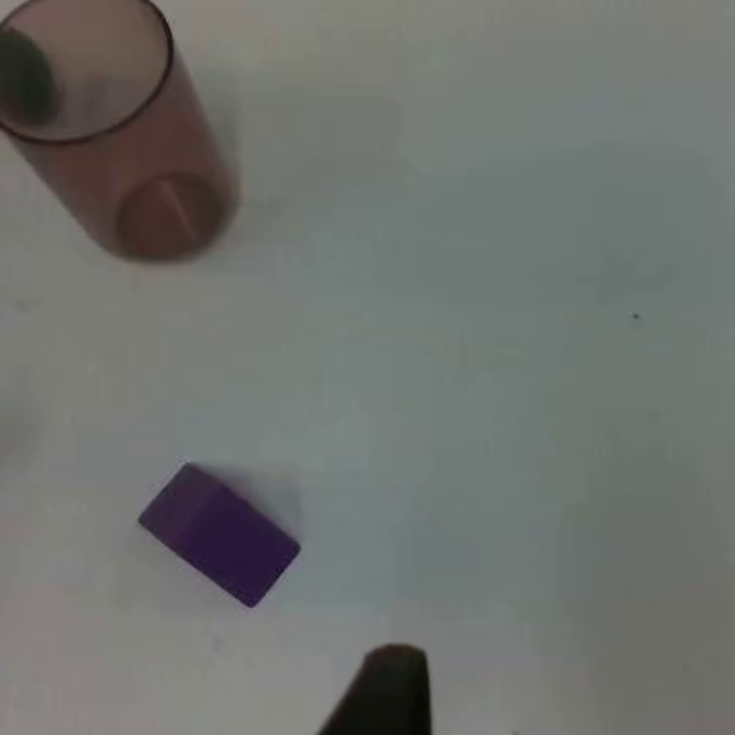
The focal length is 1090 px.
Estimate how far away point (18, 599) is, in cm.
40.9
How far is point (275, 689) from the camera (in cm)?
39.0
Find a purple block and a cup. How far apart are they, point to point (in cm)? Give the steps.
Purple block: pixel (221, 535), depth ~ 38.4 cm
Cup: pixel (110, 129), depth ~ 36.5 cm
Difference in the image plane ~ 14.0 cm
Depth difference = 38.4 - 36.5 = 1.9 cm
Straight-line distance = sqrt(difference in the image plane**2 + depth difference**2) = sqrt(14.0**2 + 1.9**2) = 14.1 cm
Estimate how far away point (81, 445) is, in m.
0.431
